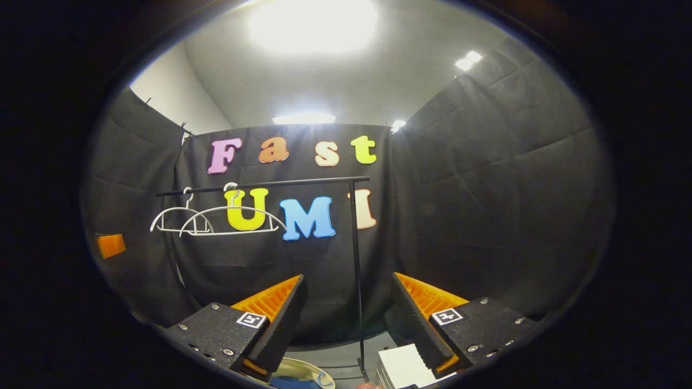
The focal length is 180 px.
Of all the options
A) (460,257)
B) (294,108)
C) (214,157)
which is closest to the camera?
(460,257)

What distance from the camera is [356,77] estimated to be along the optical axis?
2038 mm

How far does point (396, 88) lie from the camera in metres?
2.266

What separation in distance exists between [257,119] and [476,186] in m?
3.809

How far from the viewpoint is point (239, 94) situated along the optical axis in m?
1.976

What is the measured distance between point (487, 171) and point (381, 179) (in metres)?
0.821

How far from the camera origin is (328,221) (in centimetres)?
116.7

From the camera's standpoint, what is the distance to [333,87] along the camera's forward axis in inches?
89.60

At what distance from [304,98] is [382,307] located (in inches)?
134.48

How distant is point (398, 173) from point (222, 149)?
1.412 m

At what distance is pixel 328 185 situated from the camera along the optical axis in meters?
1.222

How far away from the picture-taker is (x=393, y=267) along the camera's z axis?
111.7 centimetres

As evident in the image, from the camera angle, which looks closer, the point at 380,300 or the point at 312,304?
the point at 312,304

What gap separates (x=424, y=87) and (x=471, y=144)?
2.529m

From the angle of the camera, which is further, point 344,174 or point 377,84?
point 377,84

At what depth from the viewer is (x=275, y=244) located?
40.52 inches

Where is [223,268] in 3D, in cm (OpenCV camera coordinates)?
(-80.0, 50.7, 81.6)

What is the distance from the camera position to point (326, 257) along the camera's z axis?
3.574ft

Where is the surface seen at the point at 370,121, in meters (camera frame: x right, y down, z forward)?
(0.493, -1.906, 3.388)

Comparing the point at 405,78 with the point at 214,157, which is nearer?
the point at 214,157

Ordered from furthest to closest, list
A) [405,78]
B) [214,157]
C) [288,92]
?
[288,92], [405,78], [214,157]

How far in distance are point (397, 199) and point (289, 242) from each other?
819 mm

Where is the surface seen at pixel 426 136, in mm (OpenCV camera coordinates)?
(494, -440, 933)
